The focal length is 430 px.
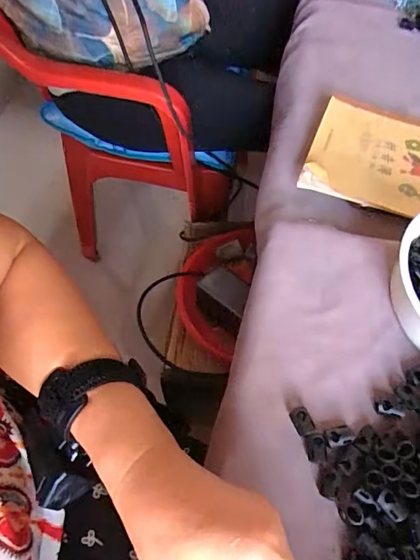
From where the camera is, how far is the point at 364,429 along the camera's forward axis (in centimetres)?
30.0

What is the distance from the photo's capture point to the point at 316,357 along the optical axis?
332 mm

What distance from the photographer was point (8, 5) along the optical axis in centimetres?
59.9

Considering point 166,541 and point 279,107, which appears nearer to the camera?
point 166,541

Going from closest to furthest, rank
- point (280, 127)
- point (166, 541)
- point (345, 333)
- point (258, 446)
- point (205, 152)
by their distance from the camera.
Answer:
point (166, 541), point (258, 446), point (345, 333), point (280, 127), point (205, 152)

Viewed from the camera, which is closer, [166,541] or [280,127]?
[166,541]

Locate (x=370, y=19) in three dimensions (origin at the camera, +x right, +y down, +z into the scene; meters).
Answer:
(0.219, -0.352, 0.594)

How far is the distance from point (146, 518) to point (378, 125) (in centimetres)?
44.6

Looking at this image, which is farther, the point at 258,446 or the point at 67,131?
the point at 67,131

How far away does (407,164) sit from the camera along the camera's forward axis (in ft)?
1.47

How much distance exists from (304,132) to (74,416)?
0.39 meters

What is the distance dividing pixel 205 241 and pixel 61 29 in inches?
13.71

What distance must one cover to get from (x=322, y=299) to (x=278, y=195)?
132 mm

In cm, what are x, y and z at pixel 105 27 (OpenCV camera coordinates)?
(-13.9, -33.5, 58.6)

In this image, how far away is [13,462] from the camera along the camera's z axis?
0.979ft

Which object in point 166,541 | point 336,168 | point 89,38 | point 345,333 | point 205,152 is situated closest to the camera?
point 166,541

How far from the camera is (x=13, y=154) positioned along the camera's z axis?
1.24 meters

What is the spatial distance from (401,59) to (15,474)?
62.4cm

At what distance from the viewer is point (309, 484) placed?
0.29 m

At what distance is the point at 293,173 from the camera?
0.46 meters

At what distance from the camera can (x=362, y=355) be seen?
33.4cm

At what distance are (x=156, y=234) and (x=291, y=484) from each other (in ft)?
3.39

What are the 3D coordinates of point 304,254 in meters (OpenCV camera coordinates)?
(0.085, -0.022, 0.380)
